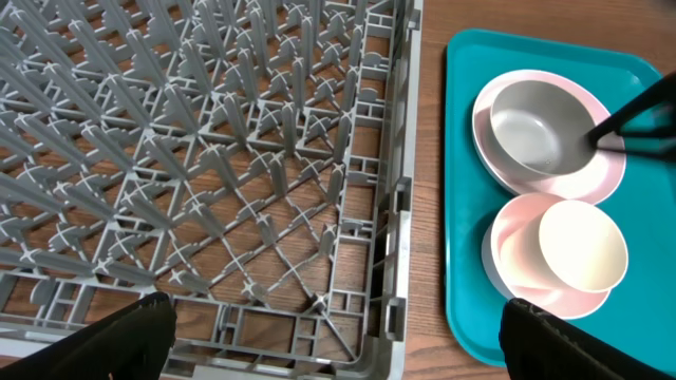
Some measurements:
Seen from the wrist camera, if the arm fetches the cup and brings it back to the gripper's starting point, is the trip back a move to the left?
Yes

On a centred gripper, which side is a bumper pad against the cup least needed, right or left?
Left

